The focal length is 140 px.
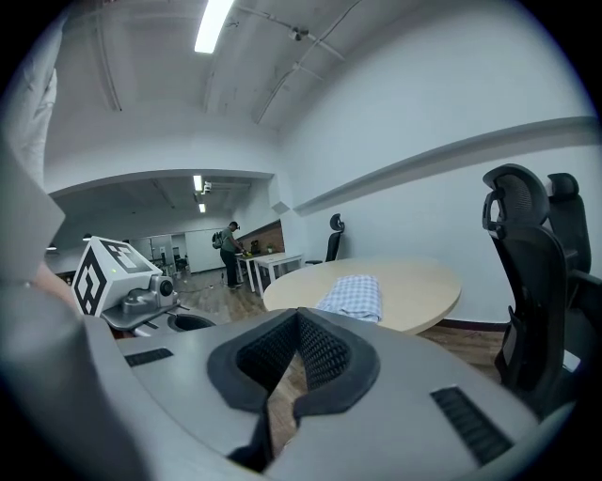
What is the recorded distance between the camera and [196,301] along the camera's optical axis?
8.276ft

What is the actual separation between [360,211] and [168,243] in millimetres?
7426

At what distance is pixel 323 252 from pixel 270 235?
6.146ft

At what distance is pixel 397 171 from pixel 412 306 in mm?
1263

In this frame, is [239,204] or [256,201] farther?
[239,204]

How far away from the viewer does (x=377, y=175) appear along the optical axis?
1.236m

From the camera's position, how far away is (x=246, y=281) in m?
3.734

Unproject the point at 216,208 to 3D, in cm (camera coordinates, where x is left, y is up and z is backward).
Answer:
(381.5, 142.7, -605.6)

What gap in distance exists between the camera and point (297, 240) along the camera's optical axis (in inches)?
90.36

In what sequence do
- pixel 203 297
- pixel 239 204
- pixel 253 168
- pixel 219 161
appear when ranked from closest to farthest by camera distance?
1. pixel 219 161
2. pixel 253 168
3. pixel 203 297
4. pixel 239 204

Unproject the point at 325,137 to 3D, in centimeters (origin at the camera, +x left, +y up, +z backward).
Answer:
(-33.7, 124.6, -152.6)

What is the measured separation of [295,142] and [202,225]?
5733mm

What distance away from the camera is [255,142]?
211.5cm

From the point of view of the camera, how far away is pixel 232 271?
3.162 m

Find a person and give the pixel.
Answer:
[228, 252]

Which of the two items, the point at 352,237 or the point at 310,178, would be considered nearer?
the point at 352,237

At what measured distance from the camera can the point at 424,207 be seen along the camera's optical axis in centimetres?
94.7

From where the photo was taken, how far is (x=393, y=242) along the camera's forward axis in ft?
3.973
